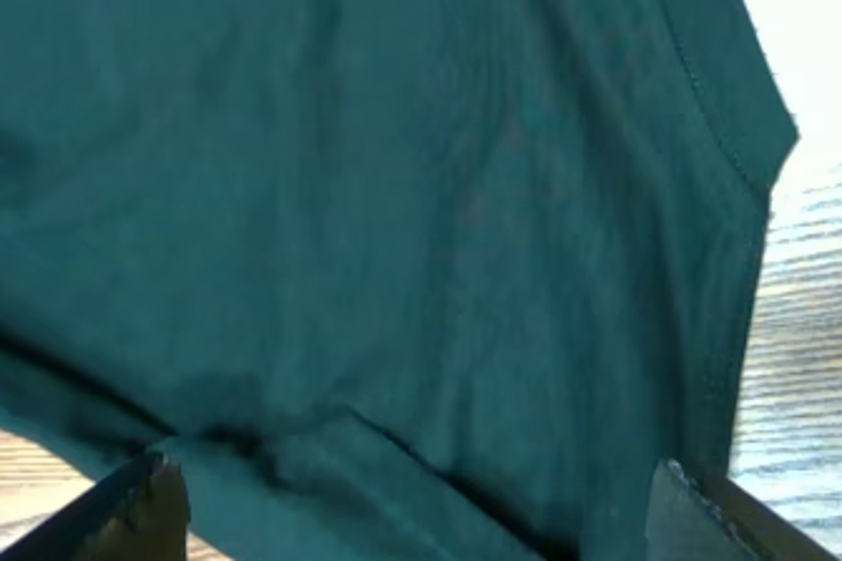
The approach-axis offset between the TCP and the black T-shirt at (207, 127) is 8 inches.
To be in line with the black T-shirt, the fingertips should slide 3 inches to the left.
